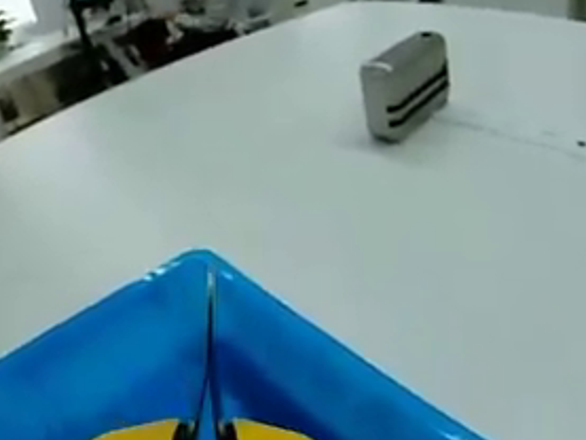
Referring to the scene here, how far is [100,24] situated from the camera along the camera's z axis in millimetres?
1879

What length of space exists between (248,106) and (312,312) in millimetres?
320

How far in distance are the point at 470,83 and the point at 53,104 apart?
8.908 ft

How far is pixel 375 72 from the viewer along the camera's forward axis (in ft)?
1.09

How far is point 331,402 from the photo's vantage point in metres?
0.15

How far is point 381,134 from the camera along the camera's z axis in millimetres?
357

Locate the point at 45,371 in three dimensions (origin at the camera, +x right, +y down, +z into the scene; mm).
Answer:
(-98, 64, 154)

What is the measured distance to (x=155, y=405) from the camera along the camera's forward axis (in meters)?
0.18

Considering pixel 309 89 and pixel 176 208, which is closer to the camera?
pixel 176 208

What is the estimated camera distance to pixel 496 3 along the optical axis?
2079mm

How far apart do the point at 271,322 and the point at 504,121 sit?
1.036ft

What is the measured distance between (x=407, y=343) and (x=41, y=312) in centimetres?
21.4

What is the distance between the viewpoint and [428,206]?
284mm

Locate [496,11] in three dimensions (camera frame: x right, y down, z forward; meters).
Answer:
(0.435, -0.409, 0.776)

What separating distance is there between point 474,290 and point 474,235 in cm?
4.7

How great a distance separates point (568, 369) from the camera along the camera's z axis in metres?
0.17

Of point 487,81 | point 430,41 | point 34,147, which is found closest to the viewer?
point 430,41

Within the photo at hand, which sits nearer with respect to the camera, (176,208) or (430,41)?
(176,208)

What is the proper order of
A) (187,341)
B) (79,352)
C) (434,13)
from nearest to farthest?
(79,352)
(187,341)
(434,13)

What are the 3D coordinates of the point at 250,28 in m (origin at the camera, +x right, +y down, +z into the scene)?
(-0.187, -0.975, 2.130)

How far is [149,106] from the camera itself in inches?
21.94

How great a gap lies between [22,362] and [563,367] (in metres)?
0.23

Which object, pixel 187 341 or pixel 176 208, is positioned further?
pixel 176 208
